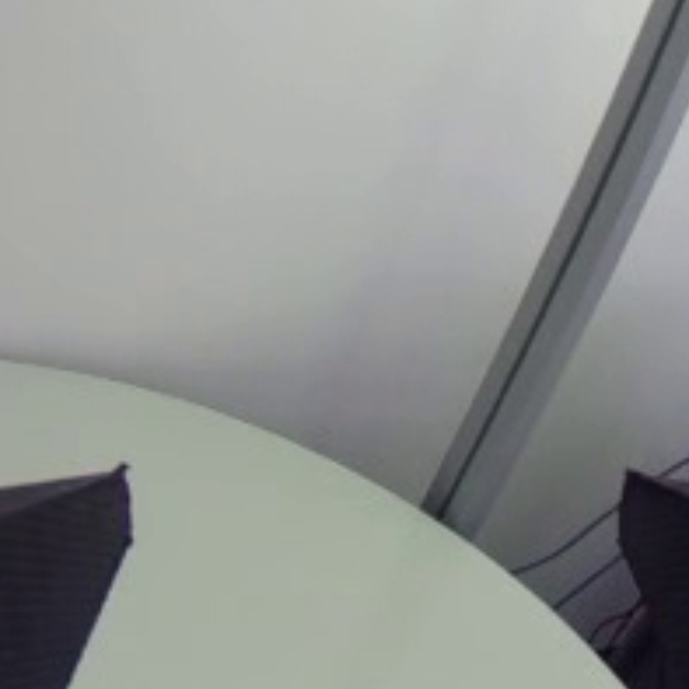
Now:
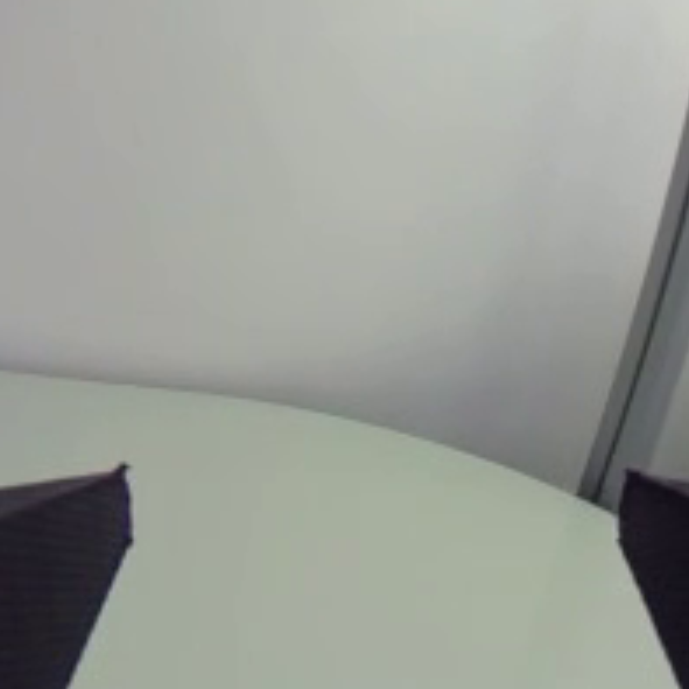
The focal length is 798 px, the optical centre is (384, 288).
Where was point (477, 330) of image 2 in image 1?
[336, 318]
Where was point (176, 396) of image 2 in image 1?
[16, 376]
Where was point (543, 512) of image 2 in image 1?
[388, 533]
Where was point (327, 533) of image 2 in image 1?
[166, 562]
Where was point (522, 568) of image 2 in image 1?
[364, 606]
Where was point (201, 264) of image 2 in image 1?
[48, 237]
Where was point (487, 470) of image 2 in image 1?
[334, 477]
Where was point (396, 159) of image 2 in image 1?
[270, 138]
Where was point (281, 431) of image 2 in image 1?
[123, 424]
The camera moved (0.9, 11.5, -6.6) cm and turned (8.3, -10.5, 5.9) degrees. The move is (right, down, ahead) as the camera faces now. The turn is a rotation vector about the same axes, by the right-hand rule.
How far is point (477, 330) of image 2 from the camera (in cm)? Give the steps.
Same point in image 1: (336, 318)
Lens distortion: small
Corrected for the turn = (336, 318) rotated by (-8.3, 10.5, -5.9) degrees = (493, 433)
Parallax in y = 433 - 330 = 103 px
Pixels from centre = 433 - 288 = 145 px
Depth = (focal length * move down - pixels from centre * move ahead) / parallax = (798 * 11.5 - 145 * (-6.6)) / 103 = (9177 - (-957)) / 103 = 10134 / 103 = 98.4 cm
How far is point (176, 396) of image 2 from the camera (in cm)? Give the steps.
Same point in image 1: (16, 376)
Lens distortion: too large to triangulate
Estimated depth: about 85.6 cm
